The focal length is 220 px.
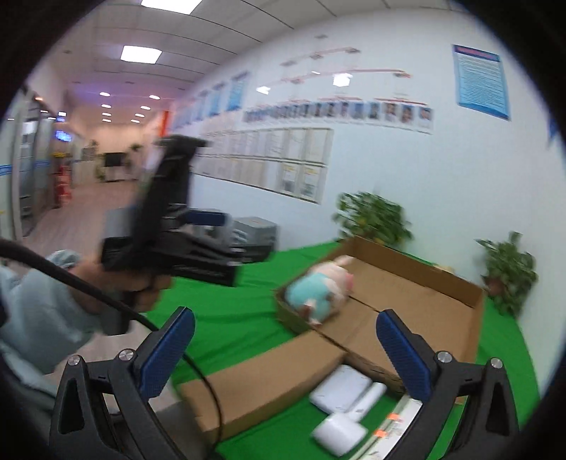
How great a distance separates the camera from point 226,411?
0.644ft

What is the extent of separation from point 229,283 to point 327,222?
1508 millimetres

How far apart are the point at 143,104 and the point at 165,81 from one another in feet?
4.950

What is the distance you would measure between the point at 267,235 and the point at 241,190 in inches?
37.81

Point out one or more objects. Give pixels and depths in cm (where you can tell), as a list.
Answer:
- white dryer (341, 431): 18.7 cm
- pale blue sleeve (32, 311)
- carton (396, 421)

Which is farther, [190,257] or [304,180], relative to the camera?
[304,180]

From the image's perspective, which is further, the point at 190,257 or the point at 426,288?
the point at 426,288

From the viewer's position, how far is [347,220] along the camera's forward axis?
129.4 centimetres

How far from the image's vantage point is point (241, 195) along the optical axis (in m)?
2.314

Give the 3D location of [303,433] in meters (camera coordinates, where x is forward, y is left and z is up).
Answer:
(0.217, -0.023, -0.253)

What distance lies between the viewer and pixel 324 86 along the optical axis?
144.5cm

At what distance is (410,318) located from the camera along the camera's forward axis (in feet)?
1.410

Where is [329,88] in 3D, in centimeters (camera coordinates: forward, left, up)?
(142.2, -35.0, 129.3)

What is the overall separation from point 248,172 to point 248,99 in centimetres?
95.0

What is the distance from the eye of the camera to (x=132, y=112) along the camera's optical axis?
4203mm

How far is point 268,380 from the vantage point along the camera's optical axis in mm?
250

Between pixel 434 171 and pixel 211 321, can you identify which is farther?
pixel 434 171

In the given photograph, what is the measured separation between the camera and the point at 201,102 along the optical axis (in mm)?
2971
